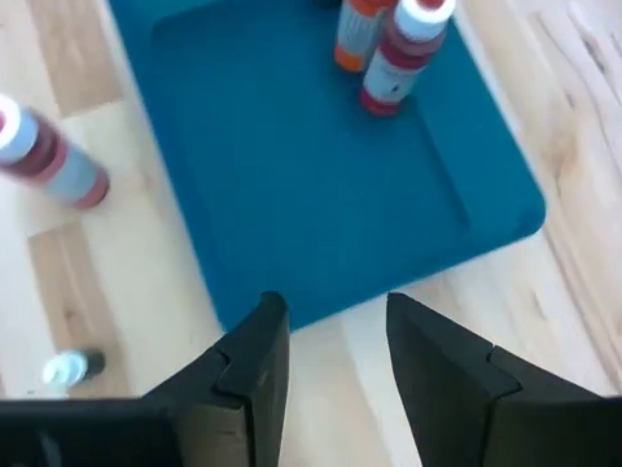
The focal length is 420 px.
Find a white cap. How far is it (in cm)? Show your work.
Location: (421, 20)
Opposite edges: (395, 21), (447, 21)
Span in the image = 447 − 395 = 52 px
Real span ≈ 2.6 cm
Distance from the camera = focal length × real span ÷ span in the image = 420 × 2.6 ÷ 52 = 21.0 cm
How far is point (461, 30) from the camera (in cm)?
32.1
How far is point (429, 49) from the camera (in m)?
0.23
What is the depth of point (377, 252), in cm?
28.9
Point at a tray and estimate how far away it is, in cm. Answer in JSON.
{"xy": [341, 200], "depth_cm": 29.4}
